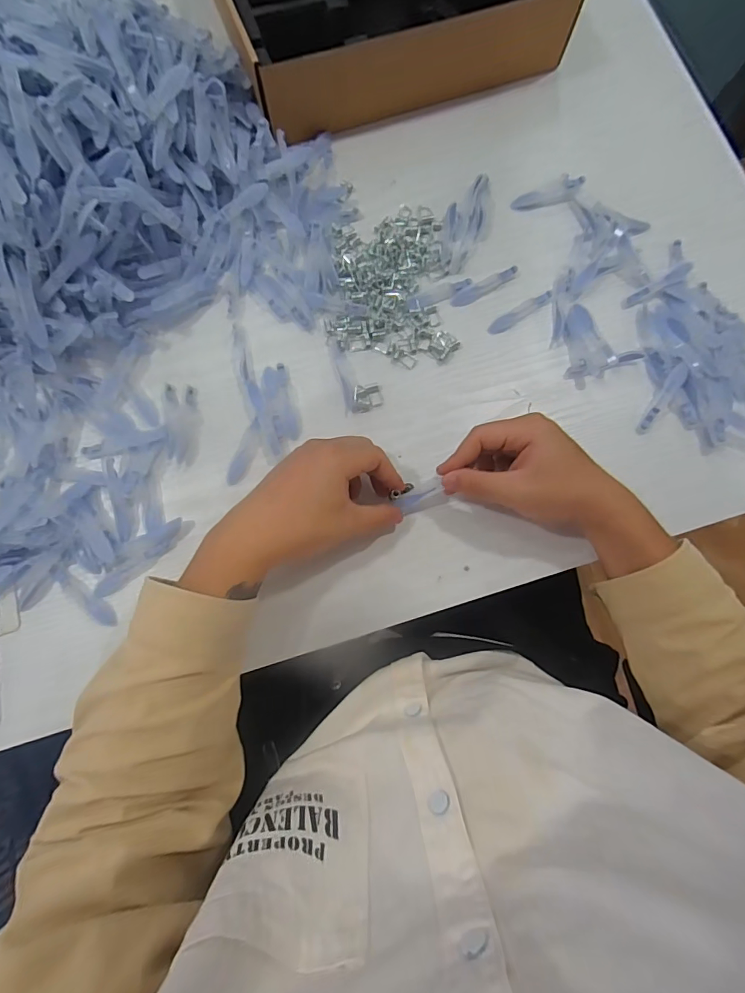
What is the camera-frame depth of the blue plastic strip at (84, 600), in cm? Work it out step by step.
Edges: (57, 571), (117, 623)
Real span across the line of sight ≈ 7.1 cm
Apparent span = sqrt((117 - 57)^2 + (623 - 571)^2) = 79 px
Focal length ≈ 450 px
Depth = focal length * real span / apparent span = 450 * 7.1 / 79 = 40.4 cm
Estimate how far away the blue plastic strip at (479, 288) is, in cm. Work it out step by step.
Edges: (451, 304), (517, 268)
Real span across the line of sight ≈ 7.9 cm
Apparent span = sqrt((517 - 451)^2 + (304 - 268)^2) = 75 px
Depth = focal length * real span / apparent span = 450 * 7.9 / 75 = 47.4 cm
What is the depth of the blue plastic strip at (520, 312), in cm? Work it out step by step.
Edges: (488, 332), (552, 293)
Real span across the line of sight ≈ 7.7 cm
Apparent span = sqrt((552 - 488)^2 + (332 - 293)^2) = 75 px
Depth = focal length * real span / apparent span = 450 * 7.7 / 75 = 46.2 cm
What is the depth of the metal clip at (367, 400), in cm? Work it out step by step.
Edges: (352, 399), (383, 399)
Real span across the line of sight ≈ 3.0 cm
Apparent span = 383 - 352 = 31 px
Depth = focal length * real span / apparent span = 450 * 3.0 / 31 = 43.5 cm
